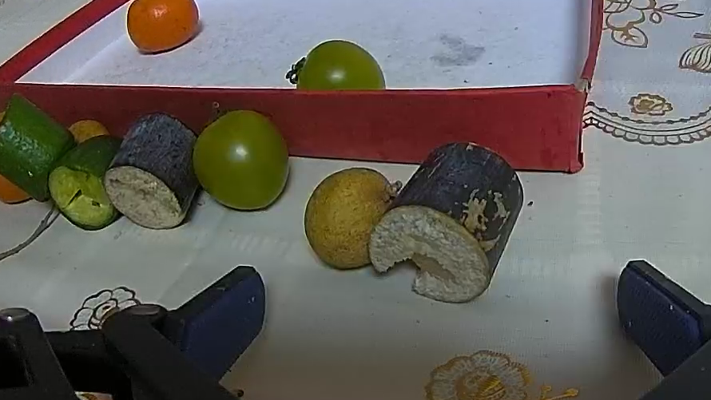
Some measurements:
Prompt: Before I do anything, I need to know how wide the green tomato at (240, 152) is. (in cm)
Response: 3.6 cm

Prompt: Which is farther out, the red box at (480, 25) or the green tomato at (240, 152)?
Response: the red box

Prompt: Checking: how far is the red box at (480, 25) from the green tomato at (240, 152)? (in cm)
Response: 16.3 cm

